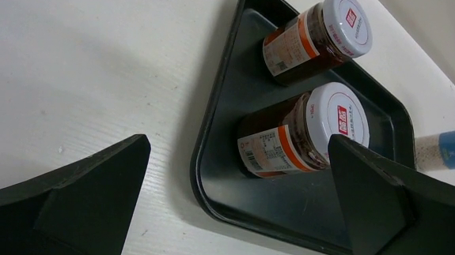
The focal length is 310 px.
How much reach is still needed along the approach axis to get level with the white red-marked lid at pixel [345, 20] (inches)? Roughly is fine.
Looking down the gripper's axis, the fingertips are behind the white red-marked lid at pixel [345, 20] by 6 inches.
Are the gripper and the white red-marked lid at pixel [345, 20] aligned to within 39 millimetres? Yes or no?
no
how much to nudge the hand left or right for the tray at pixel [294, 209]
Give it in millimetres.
The TCP must translate sideways to align with the tray at pixel [294, 209], by 50 millimetres right.
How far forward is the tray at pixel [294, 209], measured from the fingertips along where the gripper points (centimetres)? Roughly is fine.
The remaining forward travel before the fingers are even with the tray at pixel [294, 209] is 3 centimetres.
